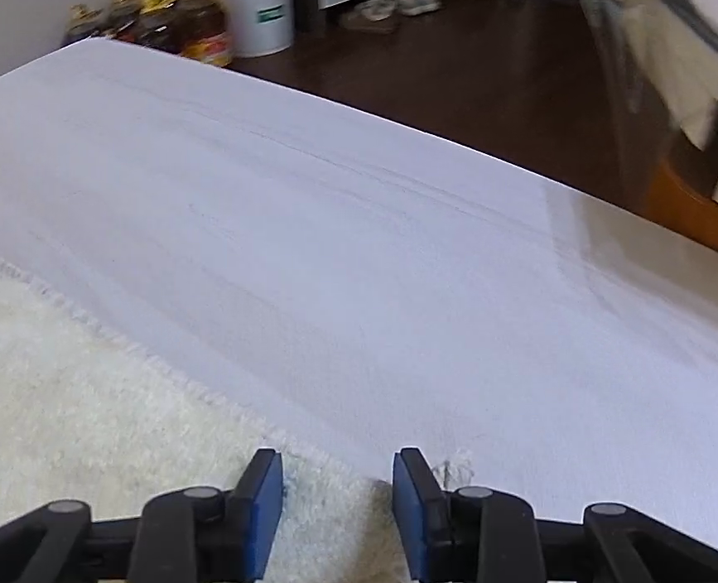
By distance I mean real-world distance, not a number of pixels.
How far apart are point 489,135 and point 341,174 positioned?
1.380 m

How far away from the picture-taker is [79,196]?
299 millimetres

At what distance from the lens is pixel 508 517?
0.085 metres

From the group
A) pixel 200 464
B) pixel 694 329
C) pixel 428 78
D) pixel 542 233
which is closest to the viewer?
pixel 200 464

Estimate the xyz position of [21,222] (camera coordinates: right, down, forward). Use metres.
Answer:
(-0.174, -0.038, 0.284)

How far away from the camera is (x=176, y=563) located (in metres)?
0.070

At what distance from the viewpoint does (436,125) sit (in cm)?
162.1

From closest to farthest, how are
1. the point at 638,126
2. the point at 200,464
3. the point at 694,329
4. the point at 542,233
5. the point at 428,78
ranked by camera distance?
the point at 200,464
the point at 694,329
the point at 542,233
the point at 638,126
the point at 428,78

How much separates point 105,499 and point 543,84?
6.422ft

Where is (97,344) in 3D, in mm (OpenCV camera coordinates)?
(-92, 18, 202)

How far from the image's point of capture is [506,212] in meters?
0.279

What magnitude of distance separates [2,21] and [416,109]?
1247 millimetres

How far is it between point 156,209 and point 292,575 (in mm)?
207

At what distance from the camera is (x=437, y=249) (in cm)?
26.1

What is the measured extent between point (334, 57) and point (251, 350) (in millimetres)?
1932

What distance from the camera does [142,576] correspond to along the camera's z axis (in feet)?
0.217

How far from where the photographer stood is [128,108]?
1.226ft

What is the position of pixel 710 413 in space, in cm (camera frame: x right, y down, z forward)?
(12.8, 4.2, 19.4)

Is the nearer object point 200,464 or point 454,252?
point 200,464

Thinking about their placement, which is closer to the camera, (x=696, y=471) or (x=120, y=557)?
(x=120, y=557)

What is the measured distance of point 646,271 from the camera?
9.83 inches

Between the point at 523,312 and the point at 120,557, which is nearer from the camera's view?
the point at 120,557
